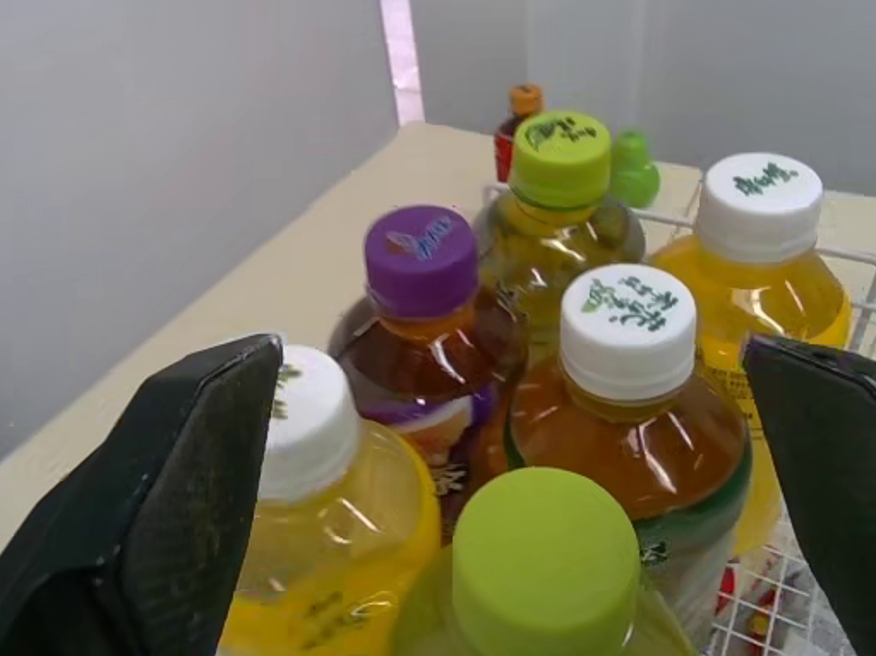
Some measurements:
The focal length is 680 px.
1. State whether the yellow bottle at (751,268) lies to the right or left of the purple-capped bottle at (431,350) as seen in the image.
right
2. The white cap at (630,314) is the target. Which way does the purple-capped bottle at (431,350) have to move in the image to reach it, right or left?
right
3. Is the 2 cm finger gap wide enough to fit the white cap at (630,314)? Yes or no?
no
